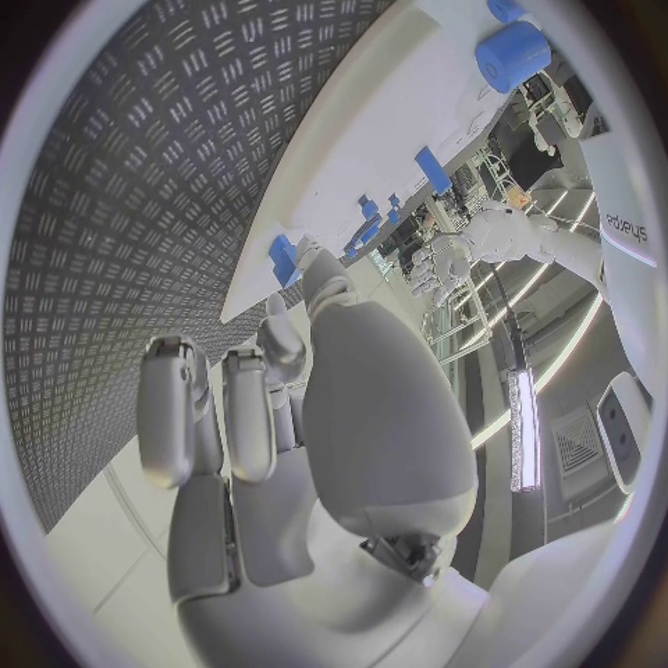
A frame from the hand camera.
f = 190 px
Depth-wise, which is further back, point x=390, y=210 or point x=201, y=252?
Point x=390, y=210.
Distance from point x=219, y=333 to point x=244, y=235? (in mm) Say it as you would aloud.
One hundred twenty-four millimetres.
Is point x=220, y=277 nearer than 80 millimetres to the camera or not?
No.
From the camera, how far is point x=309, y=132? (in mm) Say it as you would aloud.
Sixty-four millimetres.
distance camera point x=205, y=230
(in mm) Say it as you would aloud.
Seventy-seven millimetres.
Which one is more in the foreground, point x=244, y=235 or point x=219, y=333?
Point x=244, y=235.
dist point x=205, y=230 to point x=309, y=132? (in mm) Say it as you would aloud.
Sixty-one millimetres.
